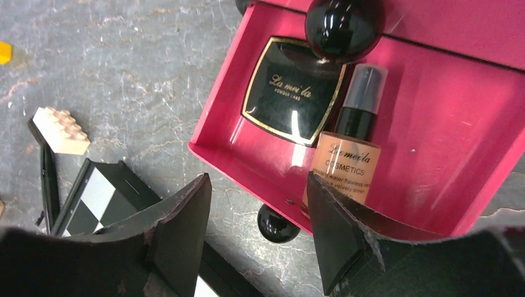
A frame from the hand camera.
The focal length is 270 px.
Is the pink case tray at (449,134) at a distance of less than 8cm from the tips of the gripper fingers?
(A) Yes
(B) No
B
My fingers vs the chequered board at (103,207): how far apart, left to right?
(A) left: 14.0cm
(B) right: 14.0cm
A
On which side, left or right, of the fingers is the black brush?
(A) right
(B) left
B
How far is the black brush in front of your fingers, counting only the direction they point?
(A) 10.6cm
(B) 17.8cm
A
